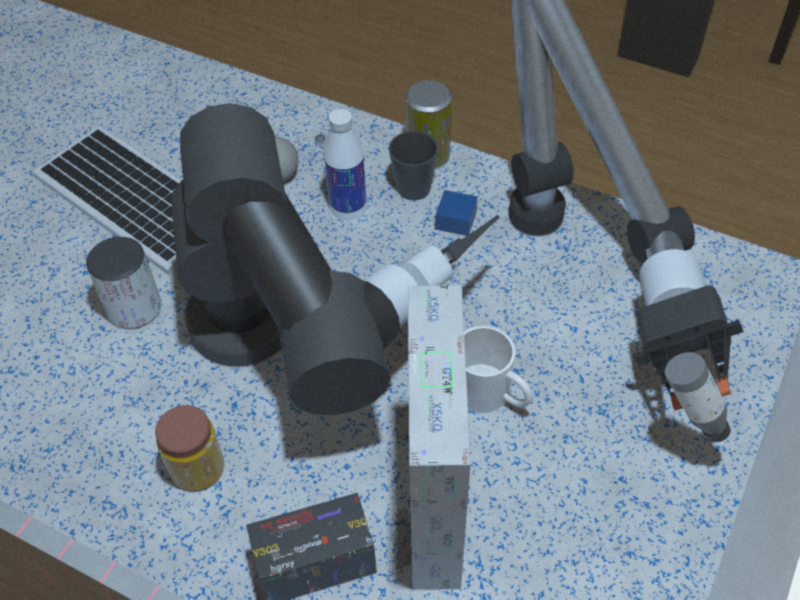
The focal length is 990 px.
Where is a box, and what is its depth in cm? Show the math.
Location: (437, 436)
Opposite edges: (409, 438), (468, 437)
Apparent span = √((468 − 409)² + (438 − 437)²) = 59 px
Physical span ≈ 5.3 cm
Depth = focal length × physical span / apparent span = 990 × 5.3 / 59 = 88.9 cm
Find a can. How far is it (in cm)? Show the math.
Location: (124, 281)
Opposite edges: (107, 239), (141, 325)
Apparent span = √((141 − 107)² + (325 − 239)²) = 92 px
Physical span ≈ 12.3 cm
Depth = focal length × physical span / apparent span = 990 × 12.3 / 92 = 132.4 cm
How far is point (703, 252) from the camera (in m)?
1.386
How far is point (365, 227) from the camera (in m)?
1.427
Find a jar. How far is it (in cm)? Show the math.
Location: (189, 447)
Opposite edges: (163, 458), (216, 436)
Apparent span = √((216 − 163)² + (458 − 436)²) = 57 px
Physical span ≈ 6.4 cm
Depth = focal length × physical span / apparent span = 990 × 6.4 / 57 = 111.2 cm
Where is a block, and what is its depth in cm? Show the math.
Location: (456, 212)
Opposite edges: (452, 232), (460, 193)
Apparent span = √((460 − 452)² + (232 − 193)²) = 40 px
Physical span ≈ 5.6 cm
Depth = focal length × physical span / apparent span = 990 × 5.6 / 40 = 138.6 cm
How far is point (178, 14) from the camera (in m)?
2.792
